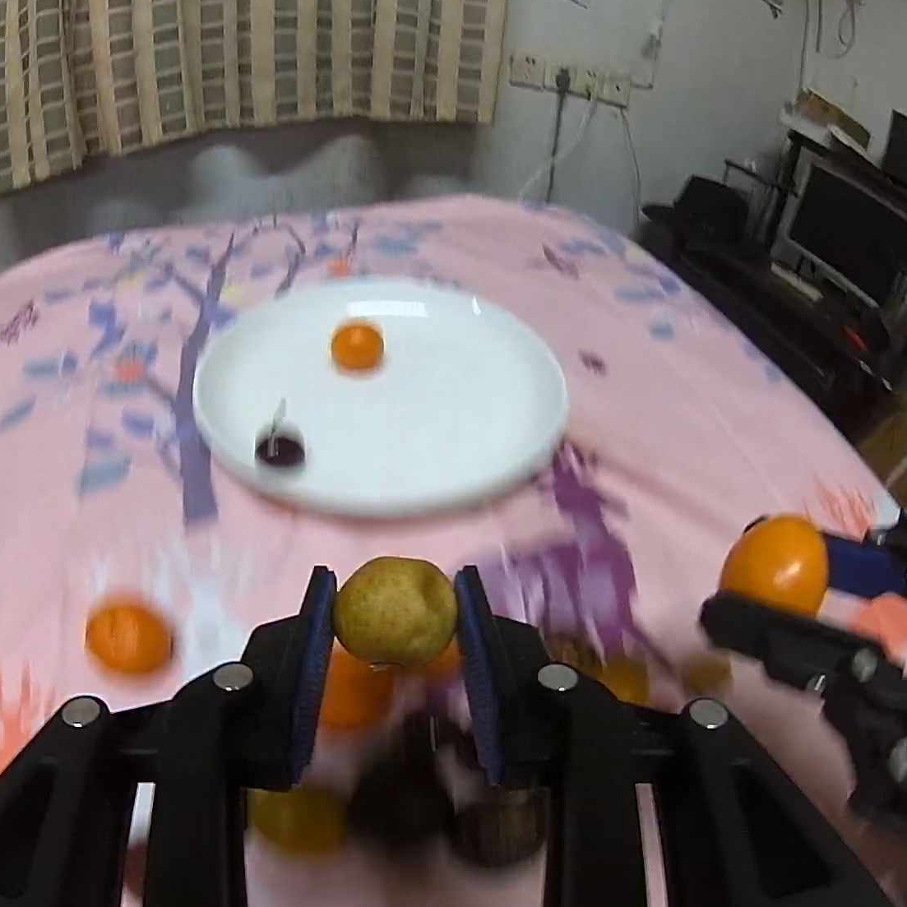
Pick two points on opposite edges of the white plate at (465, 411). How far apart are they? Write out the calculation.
Actual size ≈ 25.0 cm
Edge pixels: (193, 397), (569, 397)
Size in pixels = 569 − 193 = 376 px
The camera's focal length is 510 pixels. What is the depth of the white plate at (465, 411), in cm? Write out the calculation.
Depth = focal length × actual size ÷ size in pixels = 510 × 25.0 ÷ 376 = 33.9 cm
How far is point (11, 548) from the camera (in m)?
0.247
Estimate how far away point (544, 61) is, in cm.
84.5
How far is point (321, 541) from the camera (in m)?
0.270
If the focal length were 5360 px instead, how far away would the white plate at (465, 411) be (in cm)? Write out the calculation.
Depth = focal length × actual size ÷ size in pixels = 5360 × 25.0 ÷ 376 = 356.4 cm
